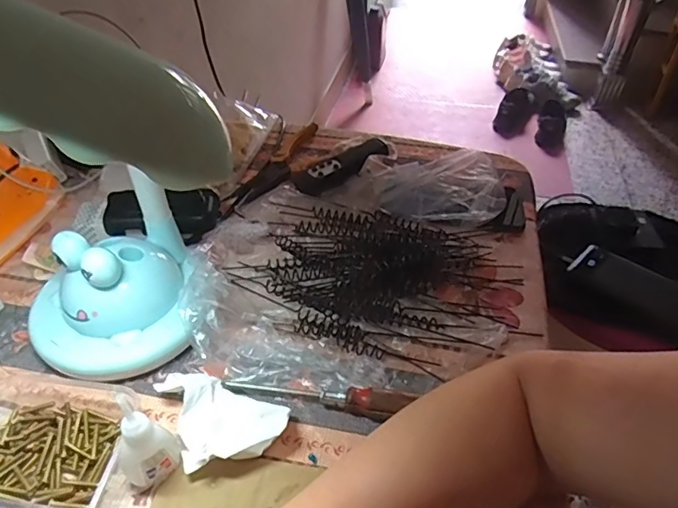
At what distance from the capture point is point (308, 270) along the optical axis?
478 millimetres

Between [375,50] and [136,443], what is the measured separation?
8.779 ft

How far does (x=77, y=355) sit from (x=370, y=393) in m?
0.223

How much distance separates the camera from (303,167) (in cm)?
60.0

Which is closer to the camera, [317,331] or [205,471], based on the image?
[205,471]

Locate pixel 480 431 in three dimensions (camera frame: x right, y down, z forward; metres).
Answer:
(0.082, 0.103, 0.300)

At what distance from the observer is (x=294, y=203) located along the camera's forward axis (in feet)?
1.832

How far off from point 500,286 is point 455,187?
0.364 ft

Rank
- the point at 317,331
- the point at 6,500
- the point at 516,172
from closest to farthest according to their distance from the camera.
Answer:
the point at 6,500
the point at 317,331
the point at 516,172

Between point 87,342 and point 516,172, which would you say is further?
point 516,172

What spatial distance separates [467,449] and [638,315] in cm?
39.9

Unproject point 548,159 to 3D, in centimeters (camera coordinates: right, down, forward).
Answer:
(88.8, -40.0, 218.6)

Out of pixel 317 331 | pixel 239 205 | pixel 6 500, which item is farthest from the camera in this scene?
pixel 239 205

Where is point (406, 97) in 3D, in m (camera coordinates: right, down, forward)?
(0.345, -0.804, 2.651)

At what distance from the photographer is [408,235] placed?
0.523 m

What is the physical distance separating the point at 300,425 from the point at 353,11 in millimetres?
2343

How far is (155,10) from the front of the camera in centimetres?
87.4

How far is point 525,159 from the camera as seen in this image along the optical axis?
220.9cm

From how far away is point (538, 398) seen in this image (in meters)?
0.306

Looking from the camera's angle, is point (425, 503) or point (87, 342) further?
point (87, 342)

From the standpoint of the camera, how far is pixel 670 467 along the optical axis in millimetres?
240

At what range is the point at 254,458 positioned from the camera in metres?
0.356

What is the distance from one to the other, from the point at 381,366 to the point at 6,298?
1.146 feet
